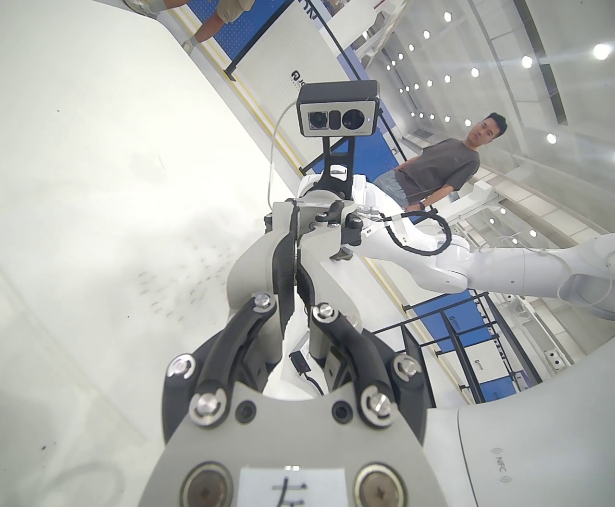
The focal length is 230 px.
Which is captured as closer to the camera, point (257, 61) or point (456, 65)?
point (257, 61)

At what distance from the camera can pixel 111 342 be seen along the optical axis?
175mm

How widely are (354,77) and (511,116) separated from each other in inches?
141.35

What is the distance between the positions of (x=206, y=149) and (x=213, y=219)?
0.157 meters

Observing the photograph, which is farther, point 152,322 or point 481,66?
point 481,66

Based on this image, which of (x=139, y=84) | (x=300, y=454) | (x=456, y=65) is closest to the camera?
(x=300, y=454)

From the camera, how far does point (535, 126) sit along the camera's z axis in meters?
3.572

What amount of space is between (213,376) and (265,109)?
3.303 meters

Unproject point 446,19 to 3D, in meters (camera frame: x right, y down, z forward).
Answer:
(2.697, -4.288, 3.761)

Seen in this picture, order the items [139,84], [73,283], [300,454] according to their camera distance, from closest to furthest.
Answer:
[300,454]
[73,283]
[139,84]

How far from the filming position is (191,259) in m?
0.271

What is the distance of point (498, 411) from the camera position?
0.299m

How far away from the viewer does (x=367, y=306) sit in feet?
11.207

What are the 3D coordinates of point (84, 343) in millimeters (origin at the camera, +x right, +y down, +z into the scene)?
(-159, 66, 161)

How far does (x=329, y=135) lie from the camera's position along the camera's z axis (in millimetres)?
199

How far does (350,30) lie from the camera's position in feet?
13.769

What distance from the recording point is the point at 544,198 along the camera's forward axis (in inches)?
158.31

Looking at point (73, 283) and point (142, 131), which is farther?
point (142, 131)

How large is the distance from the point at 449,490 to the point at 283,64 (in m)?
3.307

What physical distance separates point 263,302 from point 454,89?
22.187 ft

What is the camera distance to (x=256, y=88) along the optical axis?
8.736 ft

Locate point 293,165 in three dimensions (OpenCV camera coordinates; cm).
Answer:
(-6.7, -115.9, 298.2)

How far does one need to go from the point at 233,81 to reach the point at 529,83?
4.485m
